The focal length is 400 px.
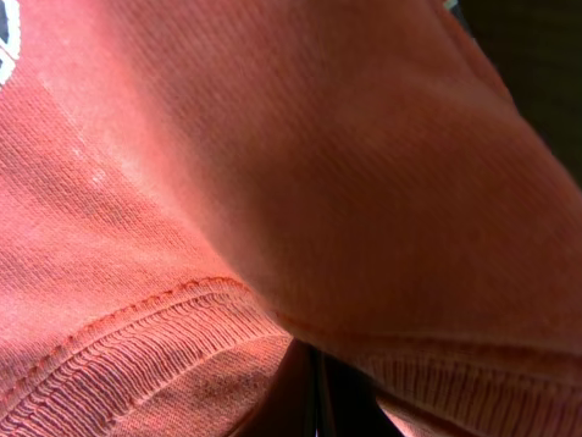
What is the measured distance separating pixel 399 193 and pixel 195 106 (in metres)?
0.04

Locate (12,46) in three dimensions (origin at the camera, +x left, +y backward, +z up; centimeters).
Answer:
(4.8, -7.0, 2.9)

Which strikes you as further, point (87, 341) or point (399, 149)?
point (87, 341)

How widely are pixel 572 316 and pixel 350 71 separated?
0.07 m

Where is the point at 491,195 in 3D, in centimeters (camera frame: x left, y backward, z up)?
(-3.7, -7.2, 0.4)

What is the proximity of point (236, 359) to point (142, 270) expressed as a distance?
3.1cm

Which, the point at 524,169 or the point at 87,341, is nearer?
the point at 524,169

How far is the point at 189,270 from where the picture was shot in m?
0.09

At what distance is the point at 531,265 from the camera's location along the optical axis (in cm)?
7.4

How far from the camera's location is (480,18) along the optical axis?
0.07 meters

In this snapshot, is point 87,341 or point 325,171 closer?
point 325,171

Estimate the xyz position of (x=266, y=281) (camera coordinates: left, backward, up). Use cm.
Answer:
(0.5, -8.5, -1.3)

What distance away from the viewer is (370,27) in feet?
0.22

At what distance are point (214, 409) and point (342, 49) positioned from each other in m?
0.09

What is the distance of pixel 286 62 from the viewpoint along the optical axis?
68 mm

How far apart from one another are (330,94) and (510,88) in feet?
0.12

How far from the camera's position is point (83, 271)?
8.9cm

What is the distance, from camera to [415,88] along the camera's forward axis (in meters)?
0.07

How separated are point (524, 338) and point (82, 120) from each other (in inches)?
3.83

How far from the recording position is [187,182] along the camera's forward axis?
0.259ft

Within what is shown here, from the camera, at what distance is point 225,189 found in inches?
3.05
